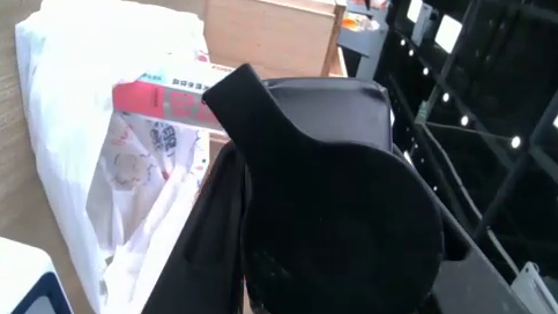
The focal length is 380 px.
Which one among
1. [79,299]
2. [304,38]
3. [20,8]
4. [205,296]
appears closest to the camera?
[205,296]

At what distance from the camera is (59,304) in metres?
0.271

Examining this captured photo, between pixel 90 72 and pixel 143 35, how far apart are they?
0.055 meters

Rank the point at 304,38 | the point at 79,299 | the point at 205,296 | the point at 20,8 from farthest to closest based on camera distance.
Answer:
the point at 304,38 → the point at 79,299 → the point at 20,8 → the point at 205,296

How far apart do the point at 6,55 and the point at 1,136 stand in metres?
0.057

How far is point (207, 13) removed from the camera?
74.4 centimetres

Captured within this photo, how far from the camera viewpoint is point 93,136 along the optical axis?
26.6 centimetres

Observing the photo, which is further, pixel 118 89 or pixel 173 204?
pixel 173 204

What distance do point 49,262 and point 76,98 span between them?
116 millimetres

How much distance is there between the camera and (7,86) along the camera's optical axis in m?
0.267

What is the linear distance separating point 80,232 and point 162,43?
0.161 meters

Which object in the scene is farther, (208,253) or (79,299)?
(79,299)

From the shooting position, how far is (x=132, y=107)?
304 millimetres

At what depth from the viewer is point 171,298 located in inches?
2.87

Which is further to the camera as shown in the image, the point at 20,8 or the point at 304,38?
the point at 304,38

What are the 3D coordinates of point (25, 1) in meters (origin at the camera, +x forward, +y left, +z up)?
(0.268, 0.179, 0.110)

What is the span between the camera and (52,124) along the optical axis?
0.865 ft

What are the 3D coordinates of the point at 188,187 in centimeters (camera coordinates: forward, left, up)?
(49.1, 11.6, -4.0)

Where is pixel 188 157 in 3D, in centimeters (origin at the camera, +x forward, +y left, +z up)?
(52.2, 12.3, -0.1)

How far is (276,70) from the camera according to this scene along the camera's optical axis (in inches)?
30.95

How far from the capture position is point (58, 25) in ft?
0.922

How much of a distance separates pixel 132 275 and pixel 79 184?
167 millimetres
